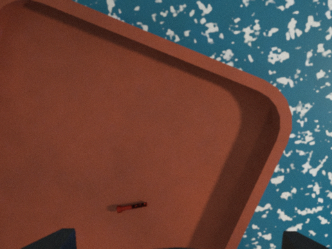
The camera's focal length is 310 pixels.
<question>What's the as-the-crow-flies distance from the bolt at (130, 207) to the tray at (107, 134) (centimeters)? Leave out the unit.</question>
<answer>4.7</answer>
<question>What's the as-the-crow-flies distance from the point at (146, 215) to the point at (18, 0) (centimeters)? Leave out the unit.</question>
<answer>14.1</answer>
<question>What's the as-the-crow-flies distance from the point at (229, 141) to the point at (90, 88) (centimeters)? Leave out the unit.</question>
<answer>8.9</answer>
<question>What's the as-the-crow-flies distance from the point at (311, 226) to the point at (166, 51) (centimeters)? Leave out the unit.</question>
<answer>14.9</answer>
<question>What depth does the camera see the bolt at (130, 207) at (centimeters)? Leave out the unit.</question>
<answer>19.3</answer>
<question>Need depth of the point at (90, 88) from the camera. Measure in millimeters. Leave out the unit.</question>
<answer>181</answer>
